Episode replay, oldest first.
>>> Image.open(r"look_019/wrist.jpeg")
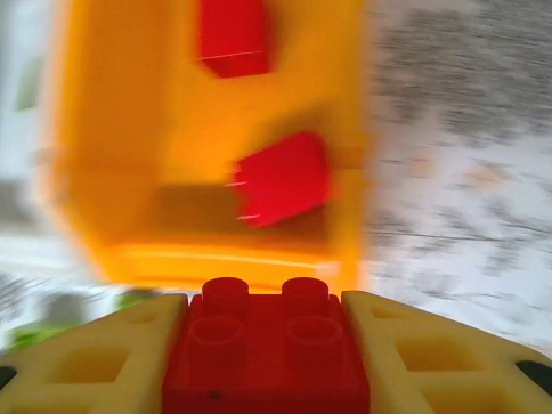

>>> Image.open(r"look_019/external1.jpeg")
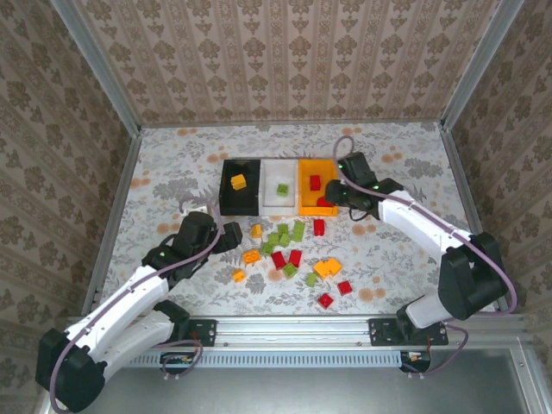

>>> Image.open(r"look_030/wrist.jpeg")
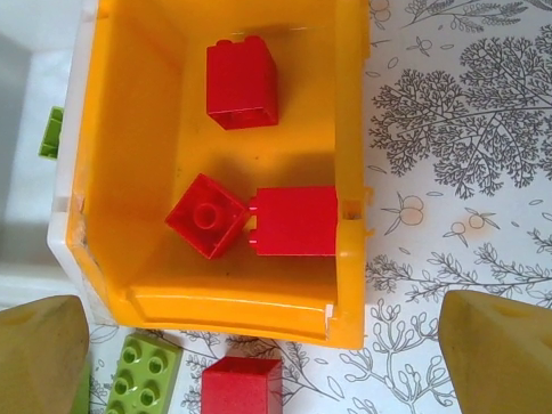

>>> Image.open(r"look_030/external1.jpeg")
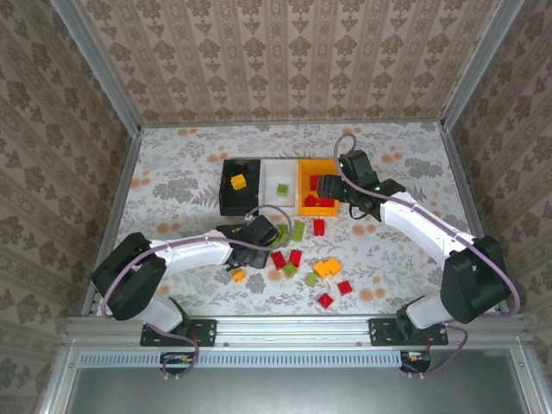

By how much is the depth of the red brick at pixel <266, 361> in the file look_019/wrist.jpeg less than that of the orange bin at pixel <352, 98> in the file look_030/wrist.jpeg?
0.096 metres
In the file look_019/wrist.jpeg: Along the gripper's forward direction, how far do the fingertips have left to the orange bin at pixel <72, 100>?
0.098 metres
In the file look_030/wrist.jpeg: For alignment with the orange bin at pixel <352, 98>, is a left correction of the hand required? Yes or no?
No
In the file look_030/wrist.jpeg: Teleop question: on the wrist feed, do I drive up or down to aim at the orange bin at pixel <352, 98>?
Up
